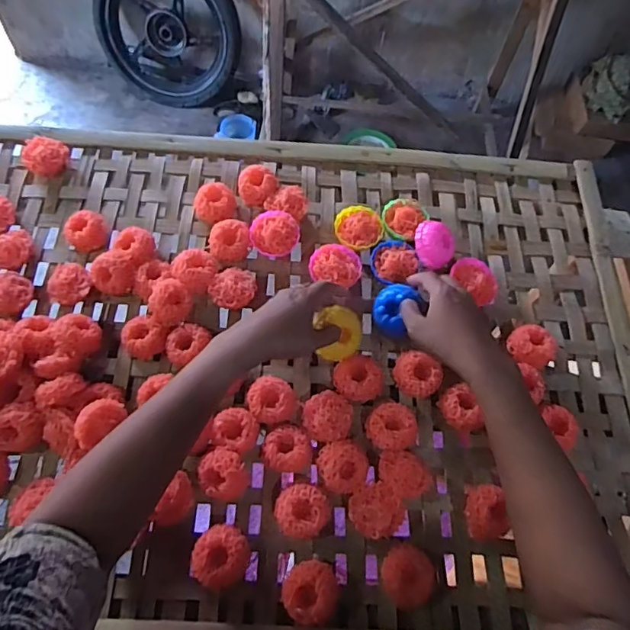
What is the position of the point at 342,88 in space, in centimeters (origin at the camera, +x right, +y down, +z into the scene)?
(12.1, -98.4, 219.6)

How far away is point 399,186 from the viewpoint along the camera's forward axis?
27.63 inches

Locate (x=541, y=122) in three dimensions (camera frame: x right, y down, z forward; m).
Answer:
(0.968, -0.822, 2.162)

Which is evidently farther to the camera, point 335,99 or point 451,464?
point 335,99

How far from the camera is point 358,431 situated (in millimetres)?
554

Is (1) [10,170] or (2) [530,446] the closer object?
(2) [530,446]

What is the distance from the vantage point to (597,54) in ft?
6.720

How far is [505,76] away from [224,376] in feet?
6.450

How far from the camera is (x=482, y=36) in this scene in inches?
78.95

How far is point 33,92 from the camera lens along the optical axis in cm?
211.6

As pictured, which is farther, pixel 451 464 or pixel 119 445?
pixel 451 464

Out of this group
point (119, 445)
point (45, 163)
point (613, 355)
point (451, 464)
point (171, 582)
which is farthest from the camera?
point (45, 163)

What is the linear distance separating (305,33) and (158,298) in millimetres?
1705

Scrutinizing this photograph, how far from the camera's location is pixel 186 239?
2.133ft

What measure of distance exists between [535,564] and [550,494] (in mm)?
58

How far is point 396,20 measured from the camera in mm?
1990

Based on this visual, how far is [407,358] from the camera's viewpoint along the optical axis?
56.6cm

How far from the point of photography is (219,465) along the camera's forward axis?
1.653 ft

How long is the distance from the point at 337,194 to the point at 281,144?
0.349ft

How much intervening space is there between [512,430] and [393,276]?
0.236 meters

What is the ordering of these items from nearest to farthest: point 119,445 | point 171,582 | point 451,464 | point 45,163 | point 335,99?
point 119,445 < point 171,582 < point 451,464 < point 45,163 < point 335,99

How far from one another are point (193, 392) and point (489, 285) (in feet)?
1.238

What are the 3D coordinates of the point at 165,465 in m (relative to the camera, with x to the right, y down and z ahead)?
(-0.129, 0.129, 0.435)
